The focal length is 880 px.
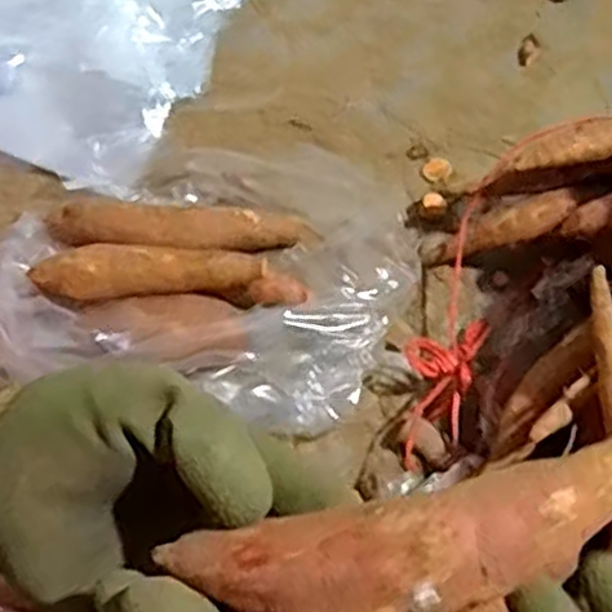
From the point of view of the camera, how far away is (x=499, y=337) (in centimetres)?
54.1

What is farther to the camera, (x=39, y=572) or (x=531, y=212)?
(x=531, y=212)

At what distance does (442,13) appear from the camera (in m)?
0.655

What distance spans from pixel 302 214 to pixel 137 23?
0.597 feet

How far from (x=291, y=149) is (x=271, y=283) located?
11.0 centimetres

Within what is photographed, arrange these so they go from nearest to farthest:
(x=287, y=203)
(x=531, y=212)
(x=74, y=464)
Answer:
(x=74, y=464) < (x=531, y=212) < (x=287, y=203)

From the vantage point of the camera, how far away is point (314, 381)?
19.39 inches

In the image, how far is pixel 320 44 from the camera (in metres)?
0.652

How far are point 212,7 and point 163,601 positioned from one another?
0.466 m

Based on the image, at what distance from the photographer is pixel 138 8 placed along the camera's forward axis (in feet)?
2.040

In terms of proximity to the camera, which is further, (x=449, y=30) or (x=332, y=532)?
(x=449, y=30)

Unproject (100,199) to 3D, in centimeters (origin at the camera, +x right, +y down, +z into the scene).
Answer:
(-12.8, -6.9, 57.6)

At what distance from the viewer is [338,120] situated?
62.4 centimetres

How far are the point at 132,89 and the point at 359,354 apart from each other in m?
0.259

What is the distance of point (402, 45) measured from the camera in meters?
0.647

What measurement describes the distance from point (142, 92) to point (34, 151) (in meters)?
0.081

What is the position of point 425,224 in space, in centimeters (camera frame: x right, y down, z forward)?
(8.0, -5.5, 58.1)

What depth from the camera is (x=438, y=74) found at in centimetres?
63.1

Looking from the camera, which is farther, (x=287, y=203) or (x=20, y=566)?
(x=287, y=203)

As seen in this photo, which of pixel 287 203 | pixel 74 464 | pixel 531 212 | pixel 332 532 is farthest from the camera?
pixel 287 203

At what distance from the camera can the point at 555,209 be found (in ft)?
1.728

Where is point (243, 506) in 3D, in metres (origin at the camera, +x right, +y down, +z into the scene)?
(-0.019, 0.064, 0.294)

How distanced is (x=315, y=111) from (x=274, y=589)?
41.3 centimetres
